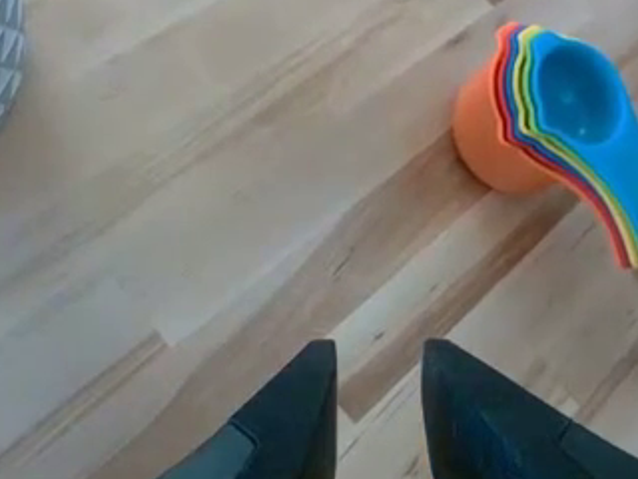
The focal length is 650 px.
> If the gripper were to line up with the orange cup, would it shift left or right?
Right
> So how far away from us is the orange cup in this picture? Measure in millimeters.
355 millimeters
